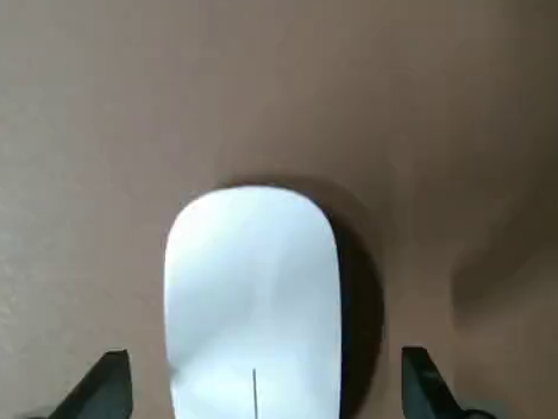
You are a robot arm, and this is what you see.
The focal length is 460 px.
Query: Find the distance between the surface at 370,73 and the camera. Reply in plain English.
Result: In this image, the depth of the surface at 370,73 is roughly 15.2 cm.
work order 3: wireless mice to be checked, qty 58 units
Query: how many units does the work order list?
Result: 58 units
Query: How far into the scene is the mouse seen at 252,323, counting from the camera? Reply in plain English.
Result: The distance from the camera to the mouse seen at 252,323 is 15.2 cm.
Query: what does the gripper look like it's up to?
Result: lining up to grab a mouse
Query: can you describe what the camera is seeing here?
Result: a white computer mouse with rounded corners is lying on a plain brown surface, with a dark shadow along its right side. two dark gripper fingers poke in at the bottom, one on either side of it. the picture is a bit blurry and there's a softer shadow over on the right.
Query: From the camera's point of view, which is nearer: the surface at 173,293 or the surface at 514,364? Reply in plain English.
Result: Of the two, the surface at 173,293 and the surface at 514,364, the one nearest the camera is the surface at 173,293.
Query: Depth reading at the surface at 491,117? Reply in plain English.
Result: By my estimate, the surface at 491,117 is 15.5 cm from the camera.
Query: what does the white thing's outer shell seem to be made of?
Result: it looks like smooth white plastic.
